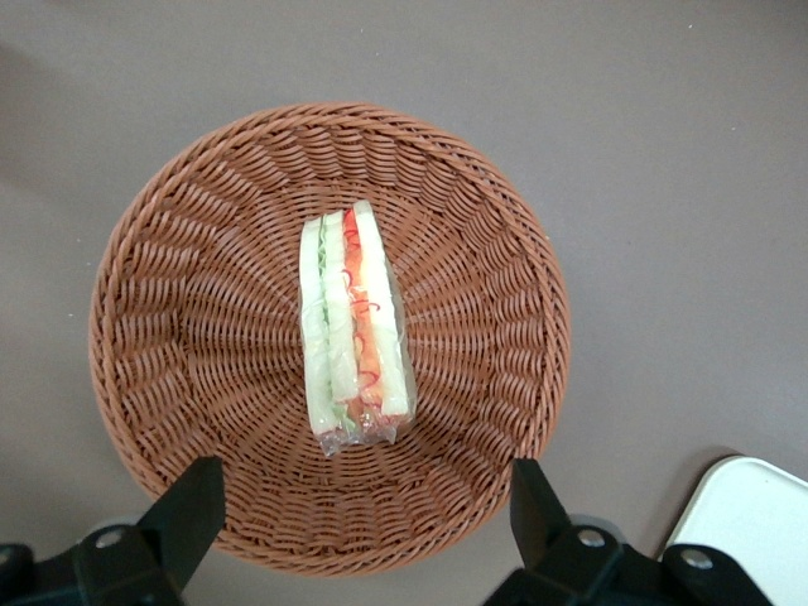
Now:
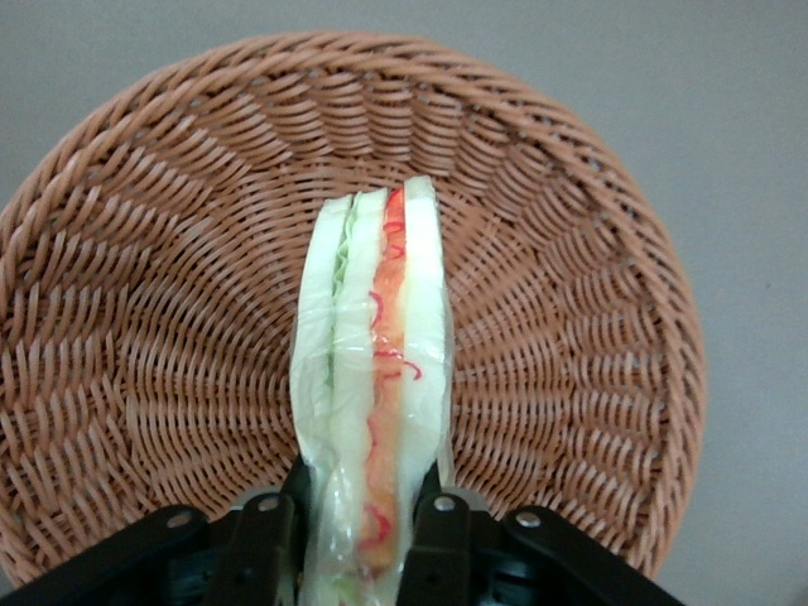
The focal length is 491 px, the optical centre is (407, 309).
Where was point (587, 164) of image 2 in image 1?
[476, 170]
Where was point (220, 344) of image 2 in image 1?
[250, 311]
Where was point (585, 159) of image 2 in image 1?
[475, 167]
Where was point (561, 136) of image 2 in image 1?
[458, 155]
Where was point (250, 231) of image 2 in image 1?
[265, 233]
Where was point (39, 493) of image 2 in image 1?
[141, 413]
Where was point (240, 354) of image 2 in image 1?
[264, 316]
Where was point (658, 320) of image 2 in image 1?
[532, 266]
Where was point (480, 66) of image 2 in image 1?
[402, 116]
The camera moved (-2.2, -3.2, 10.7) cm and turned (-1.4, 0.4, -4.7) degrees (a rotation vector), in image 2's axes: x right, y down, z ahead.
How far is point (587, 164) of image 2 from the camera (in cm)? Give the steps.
Match in image 1: (476, 170)
Lens distortion: small
With the camera's turn undone = (476, 170) rotated by (1.4, -0.4, 4.7) degrees = (485, 163)
Parallax in x = 485 - 587 = -102 px
Pixels from centre = 485 - 407 = 78 px
Depth = (focal length · move right - pixels from centre · move ahead) / parallax = (491 · (-2.2) - 78 · 10.7) / (-102) = (-1080.2 - 834.6) / (-102) = -1914.8 / (-102) = 18.8 cm
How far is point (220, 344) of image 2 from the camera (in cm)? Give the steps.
Match in image 1: (250, 311)
Lens distortion: small
With the camera's turn undone = (250, 311) rotated by (1.4, -0.4, 4.7) degrees = (247, 286)
Parallax in y = 286 - 344 = -58 px
Pixels from centre = 286 - 309 = -23 px
Depth = (focal length · move down - pixels from centre · move ahead) / parallax = (491 · (-3.2) - (-23) · 10.7) / (-58) = (-1571.2 - (-246.1)) / (-58) = -1325.1 / (-58) = 22.8 cm
